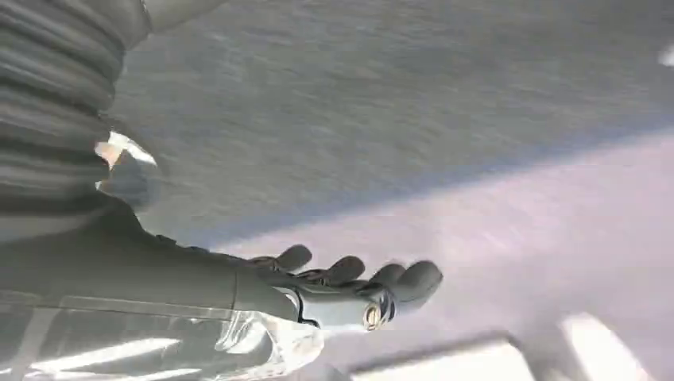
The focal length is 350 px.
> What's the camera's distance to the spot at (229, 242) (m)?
1.154 meters.
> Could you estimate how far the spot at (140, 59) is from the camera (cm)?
72.4 centimeters.
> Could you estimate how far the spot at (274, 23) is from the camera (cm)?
72.6 centimeters.
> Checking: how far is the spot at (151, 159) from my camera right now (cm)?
88.9 centimeters.
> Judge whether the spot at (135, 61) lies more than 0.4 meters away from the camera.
Yes.
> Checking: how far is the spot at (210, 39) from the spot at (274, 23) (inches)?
5.5 inches.
